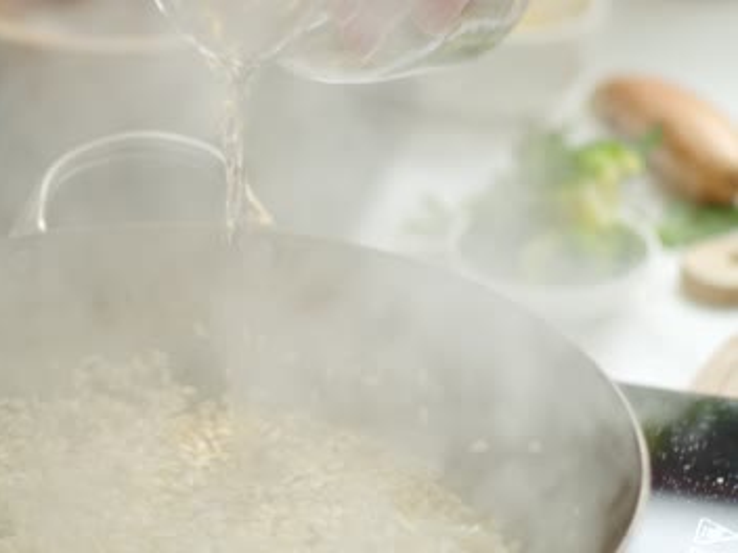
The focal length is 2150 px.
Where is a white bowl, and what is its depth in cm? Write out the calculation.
Pixel: (567, 294)
Opposite edges: (456, 267), (638, 290)
Apparent span = √((638 - 456)² + (290 - 267)²) = 183 px
Actual span ≈ 9.8 cm
Depth = focal length × actual span / apparent span = 2150 × 9.8 / 183 = 115.1 cm
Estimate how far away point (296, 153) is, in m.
1.220
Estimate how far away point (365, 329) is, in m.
1.031
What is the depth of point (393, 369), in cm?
103.1
